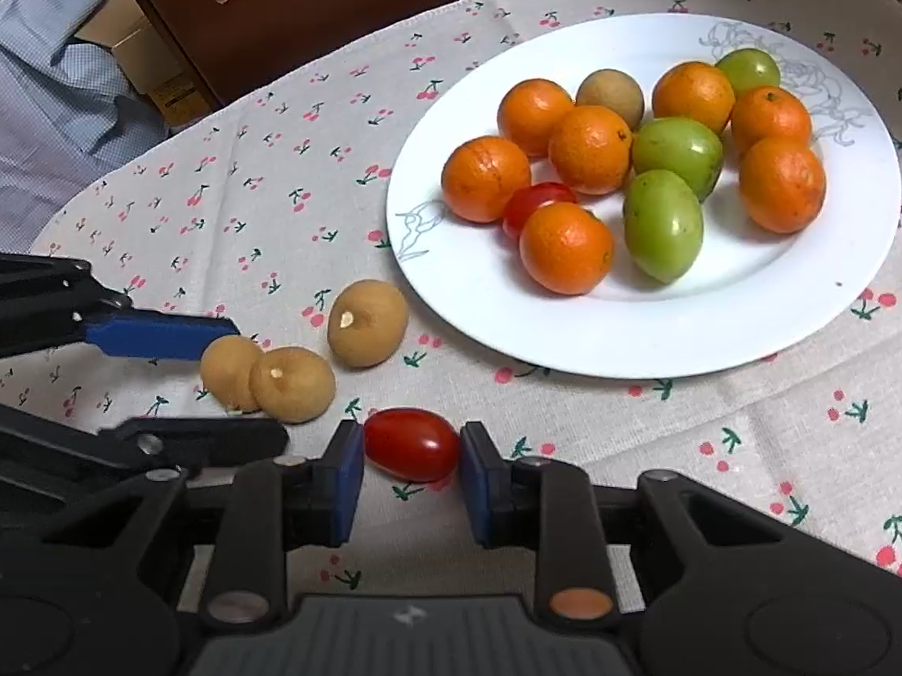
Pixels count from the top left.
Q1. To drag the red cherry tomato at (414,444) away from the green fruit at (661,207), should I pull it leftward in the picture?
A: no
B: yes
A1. B

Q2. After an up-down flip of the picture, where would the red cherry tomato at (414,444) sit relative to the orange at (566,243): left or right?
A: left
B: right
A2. A

